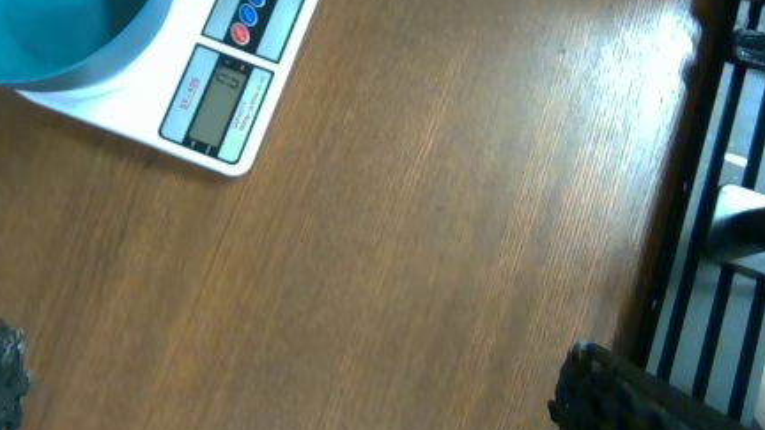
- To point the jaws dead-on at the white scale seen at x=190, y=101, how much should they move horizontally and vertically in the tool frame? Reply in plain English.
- To center the white scale seen at x=190, y=101 on the tool axis, the gripper moves 7.2cm to the left and 5.5cm down.
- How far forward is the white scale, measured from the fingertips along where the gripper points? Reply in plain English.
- Along where the gripper points, the separation between its tips and the white scale is 28.4cm.
